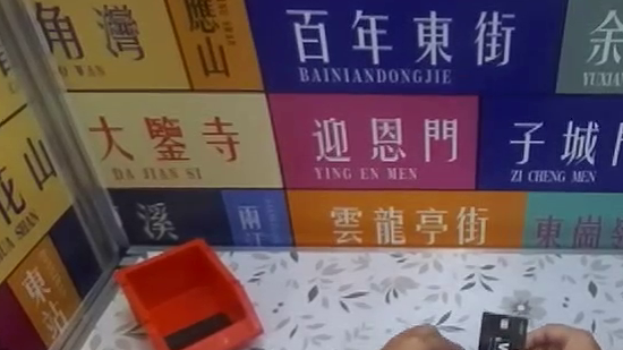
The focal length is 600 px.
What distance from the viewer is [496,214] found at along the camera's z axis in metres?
0.952

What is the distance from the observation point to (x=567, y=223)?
93.2cm

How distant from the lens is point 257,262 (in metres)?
0.996

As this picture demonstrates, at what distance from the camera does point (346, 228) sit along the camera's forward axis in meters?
1.017

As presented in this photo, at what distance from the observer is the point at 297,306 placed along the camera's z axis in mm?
897

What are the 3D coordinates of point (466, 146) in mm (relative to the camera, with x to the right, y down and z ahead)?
(233, -45, 895)

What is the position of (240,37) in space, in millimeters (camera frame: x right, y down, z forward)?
(-89, -183, 872)

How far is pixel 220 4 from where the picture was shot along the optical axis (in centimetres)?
85.4

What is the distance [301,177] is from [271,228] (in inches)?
4.60

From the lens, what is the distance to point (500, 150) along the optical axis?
893mm

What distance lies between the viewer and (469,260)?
925 millimetres

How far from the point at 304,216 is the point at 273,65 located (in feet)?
0.863

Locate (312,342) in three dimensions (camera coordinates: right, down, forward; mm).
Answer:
(0, 232, 834)

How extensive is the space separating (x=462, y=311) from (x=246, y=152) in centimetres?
41.4

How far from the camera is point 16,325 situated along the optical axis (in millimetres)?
914
